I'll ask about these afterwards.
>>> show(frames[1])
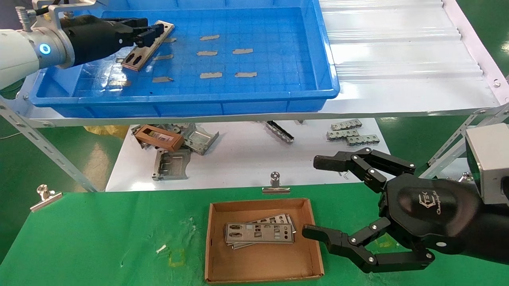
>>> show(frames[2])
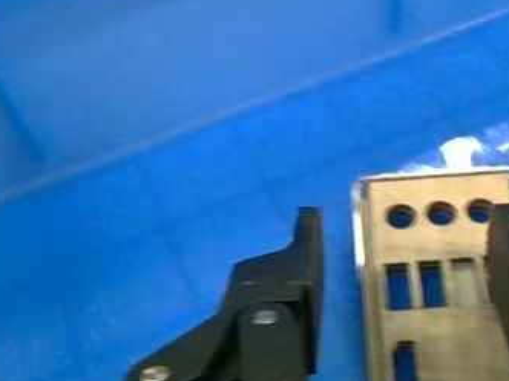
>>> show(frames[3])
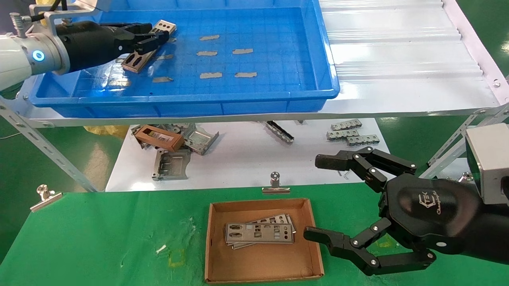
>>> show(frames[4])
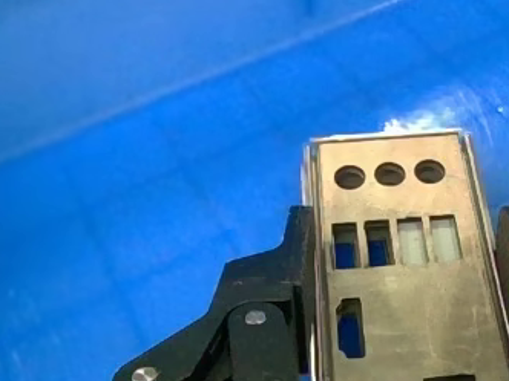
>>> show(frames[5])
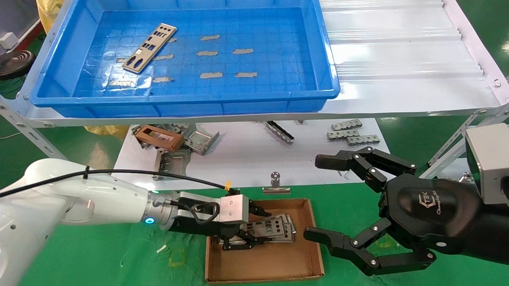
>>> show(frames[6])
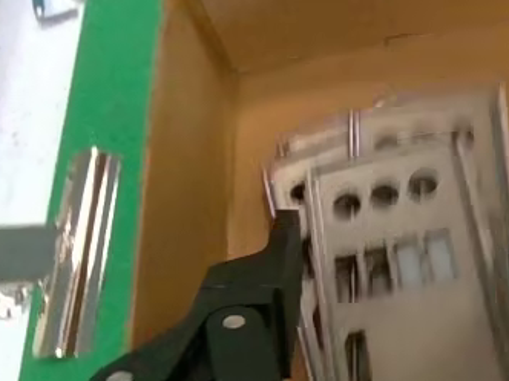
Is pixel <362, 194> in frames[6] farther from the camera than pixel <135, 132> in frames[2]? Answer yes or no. no
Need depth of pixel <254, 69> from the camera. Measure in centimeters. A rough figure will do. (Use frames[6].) 25
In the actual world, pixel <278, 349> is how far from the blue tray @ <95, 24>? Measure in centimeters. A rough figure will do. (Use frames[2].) 12
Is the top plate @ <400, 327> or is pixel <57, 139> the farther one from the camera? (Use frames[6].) pixel <57, 139>
